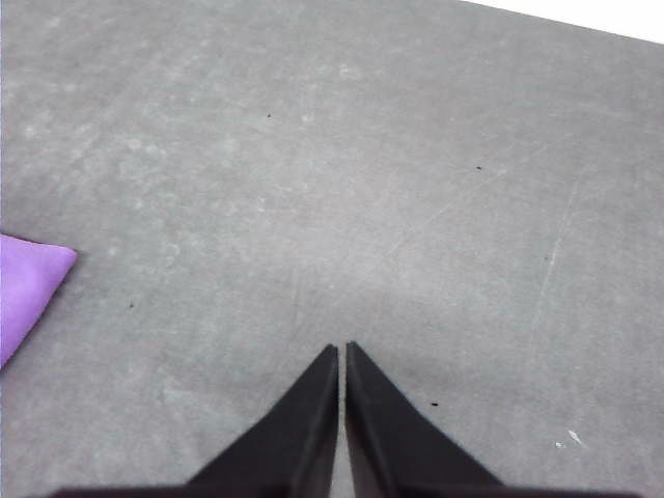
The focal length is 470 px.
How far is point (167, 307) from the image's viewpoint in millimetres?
377

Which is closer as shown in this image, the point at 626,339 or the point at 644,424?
the point at 644,424

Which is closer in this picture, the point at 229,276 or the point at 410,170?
the point at 229,276

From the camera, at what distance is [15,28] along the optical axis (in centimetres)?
54.5

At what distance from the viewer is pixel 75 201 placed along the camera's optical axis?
1.390 feet

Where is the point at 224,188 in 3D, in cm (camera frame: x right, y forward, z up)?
(-11.0, 44.2, 5.6)

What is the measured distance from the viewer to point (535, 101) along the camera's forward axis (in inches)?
21.16

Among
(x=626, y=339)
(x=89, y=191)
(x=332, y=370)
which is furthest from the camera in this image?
(x=89, y=191)

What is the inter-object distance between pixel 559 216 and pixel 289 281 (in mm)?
265

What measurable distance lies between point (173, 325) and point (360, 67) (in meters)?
0.359

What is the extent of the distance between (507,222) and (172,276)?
30.6 cm

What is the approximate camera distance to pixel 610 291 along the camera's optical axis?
0.412 m

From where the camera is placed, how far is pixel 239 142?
1.556 ft

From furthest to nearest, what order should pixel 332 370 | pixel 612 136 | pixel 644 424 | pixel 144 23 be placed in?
pixel 144 23 → pixel 612 136 → pixel 644 424 → pixel 332 370

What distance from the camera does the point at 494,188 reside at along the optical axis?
1.525ft

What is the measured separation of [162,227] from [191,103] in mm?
159

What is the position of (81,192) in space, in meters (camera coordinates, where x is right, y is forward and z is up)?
(-0.236, 0.430, 0.050)

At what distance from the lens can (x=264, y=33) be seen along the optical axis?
570 mm

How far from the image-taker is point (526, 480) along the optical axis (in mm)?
328

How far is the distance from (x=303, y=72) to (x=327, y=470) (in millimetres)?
507

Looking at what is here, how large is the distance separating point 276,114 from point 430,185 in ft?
0.588

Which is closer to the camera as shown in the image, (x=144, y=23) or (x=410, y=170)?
(x=410, y=170)

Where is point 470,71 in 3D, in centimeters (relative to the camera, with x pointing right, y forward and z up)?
(15.3, 55.9, 21.0)
